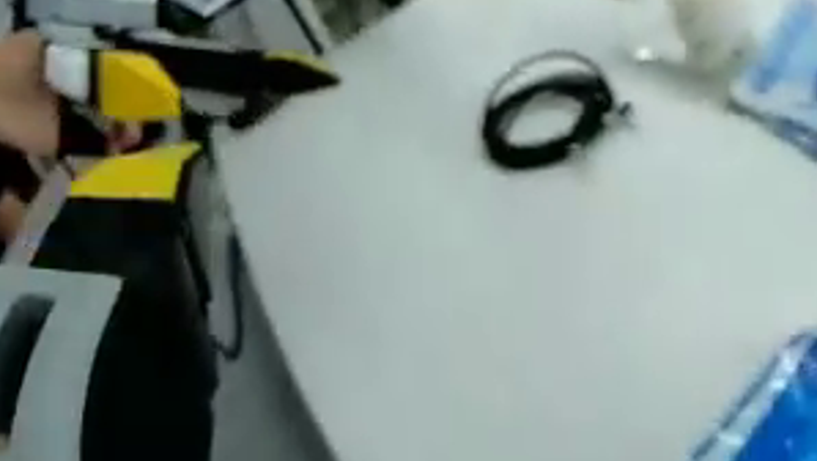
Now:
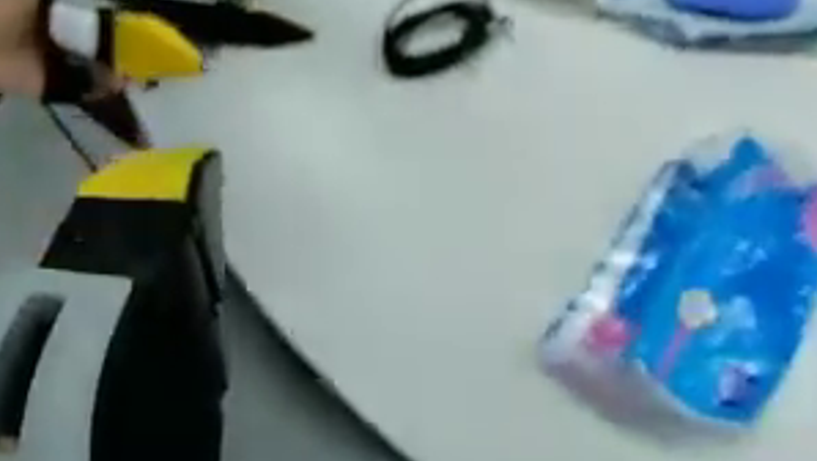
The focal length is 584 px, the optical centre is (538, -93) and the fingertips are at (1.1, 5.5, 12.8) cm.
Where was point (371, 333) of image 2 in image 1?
out of view
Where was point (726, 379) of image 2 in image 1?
out of view
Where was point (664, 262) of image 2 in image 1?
out of view
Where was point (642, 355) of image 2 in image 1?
out of view
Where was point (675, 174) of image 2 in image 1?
[808, 351]
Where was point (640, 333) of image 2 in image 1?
out of view
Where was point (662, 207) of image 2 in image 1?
[787, 388]
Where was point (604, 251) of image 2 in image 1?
[710, 432]
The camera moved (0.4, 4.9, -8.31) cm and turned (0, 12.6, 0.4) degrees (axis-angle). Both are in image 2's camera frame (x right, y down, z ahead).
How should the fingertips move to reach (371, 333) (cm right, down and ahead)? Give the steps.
Same point in image 1: out of view, so can't triangulate
Depth by eye ≈ 24.0 cm
Right of the camera ≈ -8.9 cm
Down from the camera ≈ 22.7 cm
From the fingertips = (right, down, depth) - fingertips = (-8.9, 22.7, 24.0) - (1.1, 5.5, 12.8) = (-10.0, 17.2, 11.2) cm
Between the fingers? no
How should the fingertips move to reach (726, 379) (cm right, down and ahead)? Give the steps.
Same point in image 1: out of view, so can't triangulate
Depth by eye ≈ 16.7 cm
Right of the camera ≈ 7.5 cm
Down from the camera ≈ 18.9 cm
From the fingertips = (right, down, depth) - fingertips = (7.5, 18.9, 16.7) - (1.1, 5.5, 12.8) = (6.4, 13.4, 3.9) cm
Between the fingers? no
